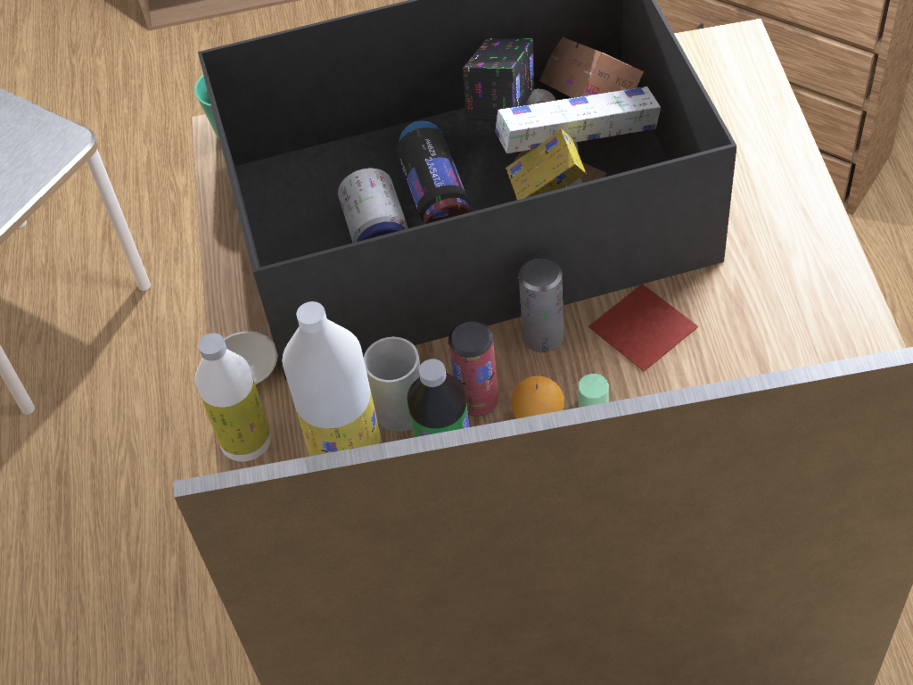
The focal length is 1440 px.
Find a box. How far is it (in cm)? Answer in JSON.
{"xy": [546, 167], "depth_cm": 185.2}
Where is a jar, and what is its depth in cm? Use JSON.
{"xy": [431, 175], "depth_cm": 191.4}
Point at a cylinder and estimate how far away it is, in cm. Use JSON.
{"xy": [592, 390], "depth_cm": 176.0}
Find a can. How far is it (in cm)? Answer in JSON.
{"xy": [474, 366], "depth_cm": 171.2}
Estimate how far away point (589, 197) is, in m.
1.742
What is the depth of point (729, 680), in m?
2.155
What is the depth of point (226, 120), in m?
2.018
